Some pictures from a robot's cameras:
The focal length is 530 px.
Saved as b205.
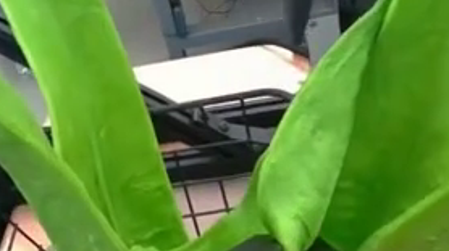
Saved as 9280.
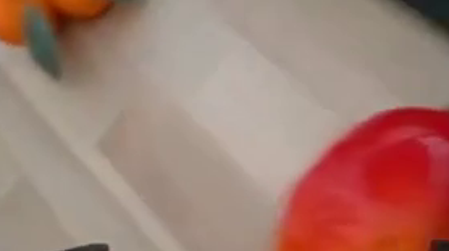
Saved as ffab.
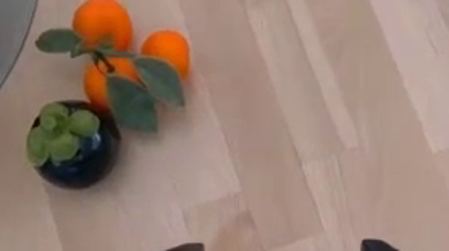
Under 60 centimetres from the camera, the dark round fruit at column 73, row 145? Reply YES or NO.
YES
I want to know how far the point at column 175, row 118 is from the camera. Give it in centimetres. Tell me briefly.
Around 39.7 centimetres.
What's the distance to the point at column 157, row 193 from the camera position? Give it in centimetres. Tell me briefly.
38.3 centimetres.
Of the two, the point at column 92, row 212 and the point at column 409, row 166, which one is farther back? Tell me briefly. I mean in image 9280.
The point at column 92, row 212 is farther.
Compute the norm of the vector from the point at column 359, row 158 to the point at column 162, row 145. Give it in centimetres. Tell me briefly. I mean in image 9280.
About 11.5 centimetres, straight-line.
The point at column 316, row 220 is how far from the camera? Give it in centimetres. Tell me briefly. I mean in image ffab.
37.3 centimetres, roughly.
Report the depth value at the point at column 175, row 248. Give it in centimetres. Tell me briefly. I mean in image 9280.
The point at column 175, row 248 sits about 24.1 centimetres away.
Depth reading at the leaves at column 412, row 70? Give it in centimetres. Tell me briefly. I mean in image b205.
Looks like 11.4 centimetres.
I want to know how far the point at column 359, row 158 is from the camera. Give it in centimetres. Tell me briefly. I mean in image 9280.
Its depth is about 17.5 centimetres.
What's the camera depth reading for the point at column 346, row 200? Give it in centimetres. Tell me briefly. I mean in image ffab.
I'd estimate 37.6 centimetres.
